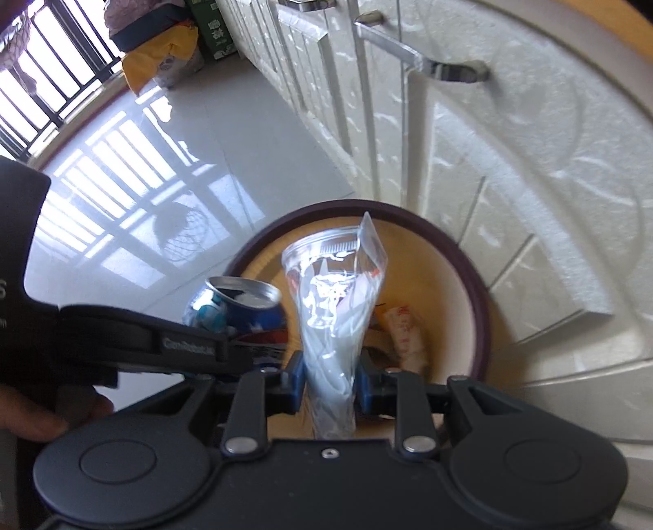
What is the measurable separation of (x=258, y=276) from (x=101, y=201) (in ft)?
3.079

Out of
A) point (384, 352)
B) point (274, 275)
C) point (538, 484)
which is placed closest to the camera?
point (538, 484)

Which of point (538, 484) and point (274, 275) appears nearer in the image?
point (538, 484)

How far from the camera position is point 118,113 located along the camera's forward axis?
1082 mm

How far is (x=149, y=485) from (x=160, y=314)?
0.649 metres

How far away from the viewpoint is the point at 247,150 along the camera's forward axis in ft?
2.336

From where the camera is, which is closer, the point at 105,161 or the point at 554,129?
the point at 554,129

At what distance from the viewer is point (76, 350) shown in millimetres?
68

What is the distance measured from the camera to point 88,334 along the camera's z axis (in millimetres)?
72

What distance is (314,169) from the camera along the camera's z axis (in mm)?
640

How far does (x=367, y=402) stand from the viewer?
8.9 cm

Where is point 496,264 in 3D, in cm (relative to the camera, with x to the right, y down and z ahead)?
(12.0, -1.3, 20.0)

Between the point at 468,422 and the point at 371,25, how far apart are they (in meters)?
0.229

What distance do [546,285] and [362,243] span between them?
122 millimetres

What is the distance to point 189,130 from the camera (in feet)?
2.679

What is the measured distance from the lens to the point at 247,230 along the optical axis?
615mm

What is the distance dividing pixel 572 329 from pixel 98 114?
2.159 m

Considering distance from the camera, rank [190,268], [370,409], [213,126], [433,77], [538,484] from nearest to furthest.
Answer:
[538,484] → [370,409] → [433,77] → [190,268] → [213,126]

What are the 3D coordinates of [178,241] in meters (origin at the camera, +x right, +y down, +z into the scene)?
(-0.365, -0.097, 0.648)

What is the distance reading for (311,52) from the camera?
0.996ft

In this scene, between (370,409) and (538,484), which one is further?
(370,409)

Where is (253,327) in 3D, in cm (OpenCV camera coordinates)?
(-5.0, 2.8, 18.3)

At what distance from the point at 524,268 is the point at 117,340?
0.214 m
